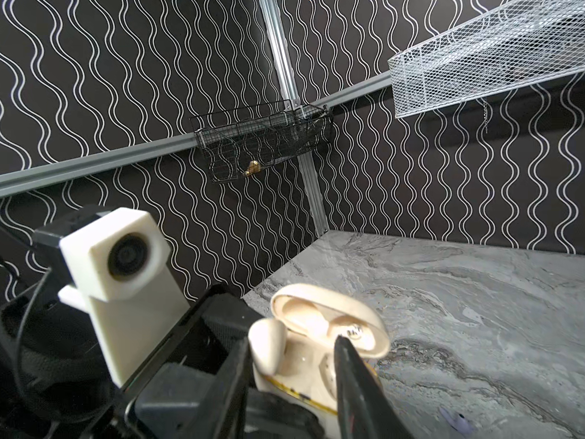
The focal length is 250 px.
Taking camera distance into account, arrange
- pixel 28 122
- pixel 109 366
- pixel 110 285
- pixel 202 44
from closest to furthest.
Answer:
pixel 110 285 → pixel 109 366 → pixel 28 122 → pixel 202 44

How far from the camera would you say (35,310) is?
6.15 inches

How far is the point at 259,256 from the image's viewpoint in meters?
0.76

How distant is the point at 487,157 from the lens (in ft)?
1.72

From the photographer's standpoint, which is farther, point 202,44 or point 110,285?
point 202,44

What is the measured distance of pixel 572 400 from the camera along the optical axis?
26.9 cm

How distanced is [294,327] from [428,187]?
0.64m

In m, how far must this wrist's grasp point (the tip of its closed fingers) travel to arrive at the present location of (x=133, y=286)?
0.08

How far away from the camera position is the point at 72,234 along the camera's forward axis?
10.5cm

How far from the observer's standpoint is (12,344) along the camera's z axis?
165 millimetres

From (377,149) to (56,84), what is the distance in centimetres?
71.9

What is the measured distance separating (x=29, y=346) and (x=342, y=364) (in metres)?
0.20

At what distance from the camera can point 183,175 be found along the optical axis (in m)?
0.60

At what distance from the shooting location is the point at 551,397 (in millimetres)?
277

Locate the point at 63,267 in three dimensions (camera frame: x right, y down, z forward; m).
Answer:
(-0.103, 0.020, 0.111)

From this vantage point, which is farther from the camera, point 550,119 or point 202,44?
point 202,44

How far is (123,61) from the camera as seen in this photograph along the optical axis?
50.3 cm

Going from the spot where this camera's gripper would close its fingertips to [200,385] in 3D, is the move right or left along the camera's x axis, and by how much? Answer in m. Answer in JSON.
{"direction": "left", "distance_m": 0.040}

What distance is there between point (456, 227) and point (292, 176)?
0.50 metres

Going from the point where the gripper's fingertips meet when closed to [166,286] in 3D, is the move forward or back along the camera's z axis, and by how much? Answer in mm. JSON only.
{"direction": "forward", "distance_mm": 53}

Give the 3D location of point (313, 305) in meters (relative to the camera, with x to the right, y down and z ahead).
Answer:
(0.010, 0.036, 0.112)

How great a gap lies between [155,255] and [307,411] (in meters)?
0.10

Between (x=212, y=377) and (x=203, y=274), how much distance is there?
57.0cm

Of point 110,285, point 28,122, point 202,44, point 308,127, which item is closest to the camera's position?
point 110,285

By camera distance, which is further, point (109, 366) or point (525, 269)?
point (525, 269)

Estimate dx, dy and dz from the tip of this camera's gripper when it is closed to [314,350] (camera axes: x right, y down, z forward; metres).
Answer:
(0.010, 0.003, 0.008)

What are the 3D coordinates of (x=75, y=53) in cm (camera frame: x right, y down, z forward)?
(-40.6, -29.2, 45.1)
